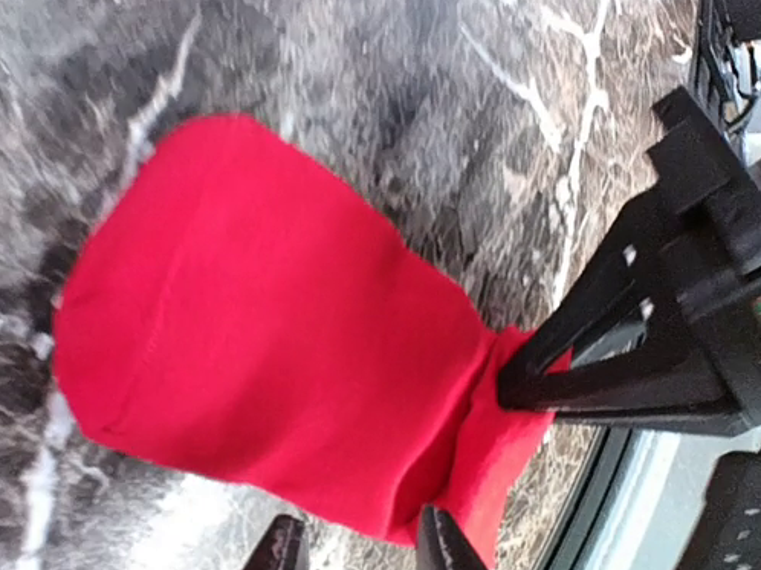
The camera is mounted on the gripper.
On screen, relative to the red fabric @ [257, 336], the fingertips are lower.
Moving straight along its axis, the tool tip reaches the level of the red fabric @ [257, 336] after 1.5 in.
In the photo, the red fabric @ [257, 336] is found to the left of the gripper.
